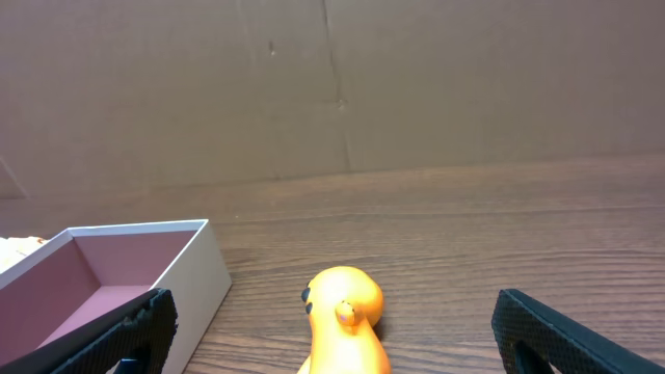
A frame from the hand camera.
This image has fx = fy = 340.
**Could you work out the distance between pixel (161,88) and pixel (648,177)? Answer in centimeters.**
~79.1 centimeters

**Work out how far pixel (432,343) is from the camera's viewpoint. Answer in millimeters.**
~289 millimeters

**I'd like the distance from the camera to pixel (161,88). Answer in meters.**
~0.624 meters

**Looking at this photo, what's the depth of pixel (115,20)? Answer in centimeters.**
~58.0 centimeters

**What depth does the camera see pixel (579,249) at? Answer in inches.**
~14.2 inches

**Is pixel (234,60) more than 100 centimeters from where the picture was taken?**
No

